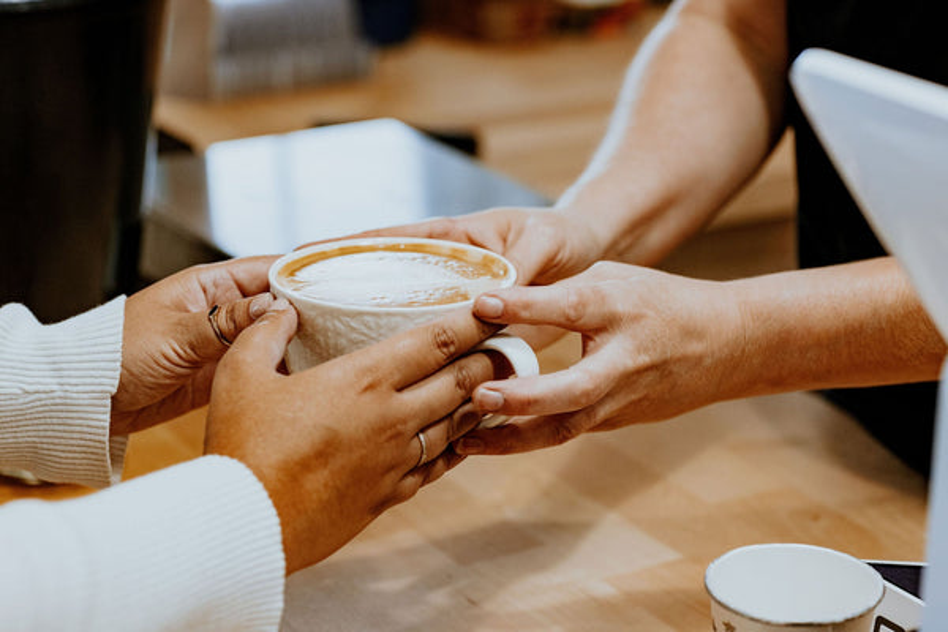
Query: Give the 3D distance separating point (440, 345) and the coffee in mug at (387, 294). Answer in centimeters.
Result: 4.3 cm
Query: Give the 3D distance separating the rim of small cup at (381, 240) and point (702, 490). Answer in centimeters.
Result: 21.2 cm
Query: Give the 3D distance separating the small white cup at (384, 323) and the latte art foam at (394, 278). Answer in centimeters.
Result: 5.2 cm
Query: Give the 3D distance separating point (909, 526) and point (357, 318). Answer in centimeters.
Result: 30.6 cm
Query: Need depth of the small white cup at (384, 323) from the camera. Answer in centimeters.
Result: 81.2 cm
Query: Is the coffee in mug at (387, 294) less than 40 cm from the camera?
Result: No
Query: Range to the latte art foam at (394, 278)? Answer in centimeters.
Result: 86.0 cm
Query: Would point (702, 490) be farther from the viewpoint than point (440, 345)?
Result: Yes
